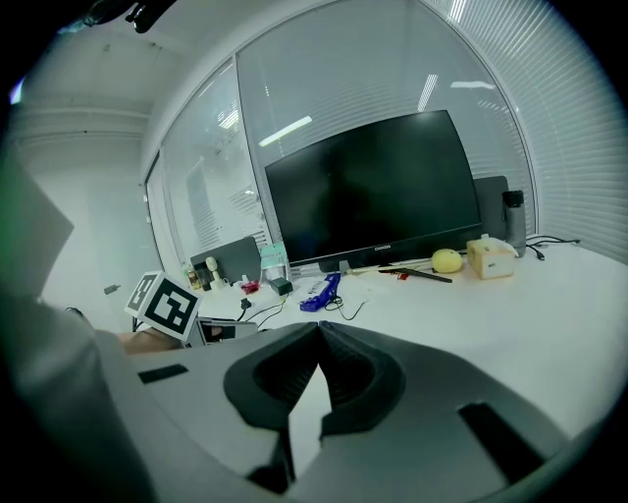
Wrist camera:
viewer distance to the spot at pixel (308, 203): 43.7 cm
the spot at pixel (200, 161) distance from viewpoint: 82.5 cm
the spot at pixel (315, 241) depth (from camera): 45.4 cm
